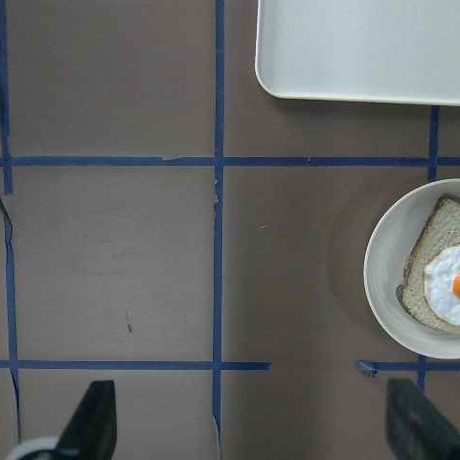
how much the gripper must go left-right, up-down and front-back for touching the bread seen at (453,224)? Right 252 millimetres; up 30 millimetres; forward 329 millimetres.
